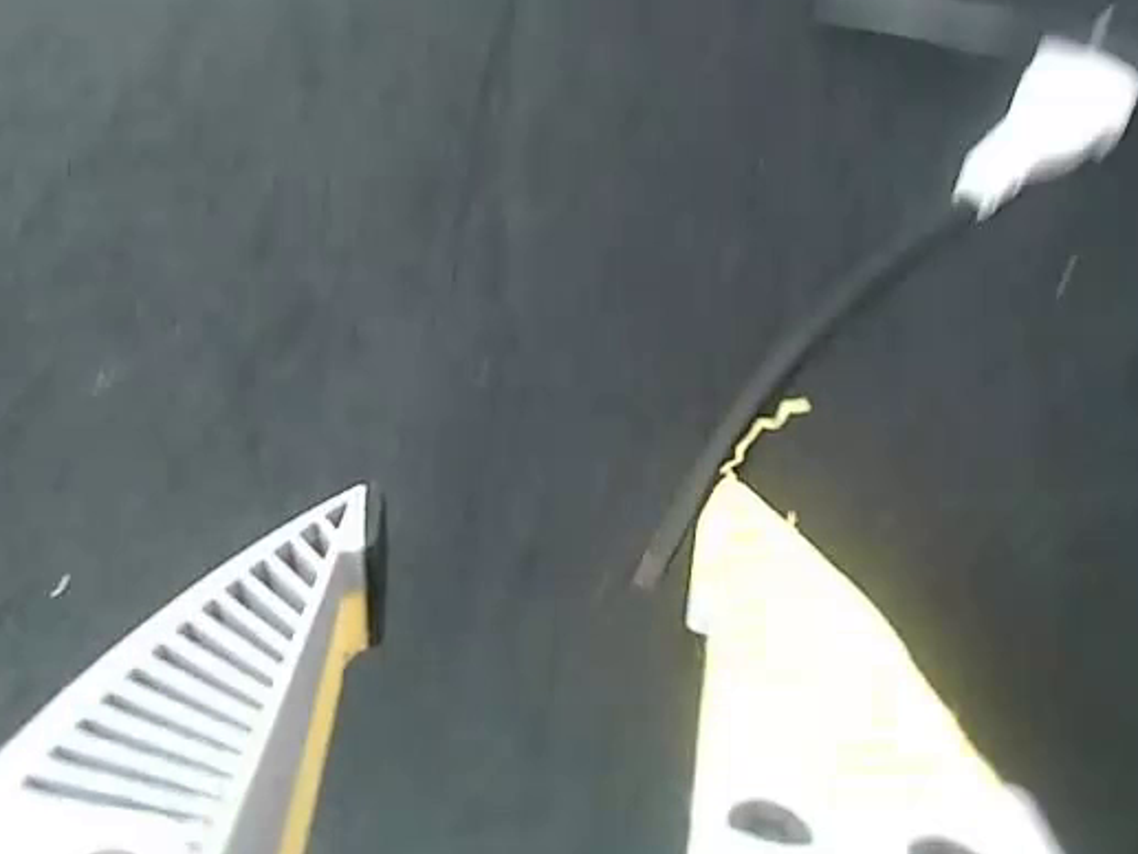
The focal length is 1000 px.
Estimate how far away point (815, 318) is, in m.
0.221
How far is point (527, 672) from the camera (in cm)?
19.7
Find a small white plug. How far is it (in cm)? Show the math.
Position in the image: (1077, 93)
Edges: (1008, 108), (1087, 160)
Apparent span = √((1087 - 1008)² + (160 - 108)²) = 95 px
Real span ≈ 2.1 cm
Depth = focal length · real span / apparent span = 1000 · 2.1 / 95 = 22.1 cm
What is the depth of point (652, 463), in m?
0.212
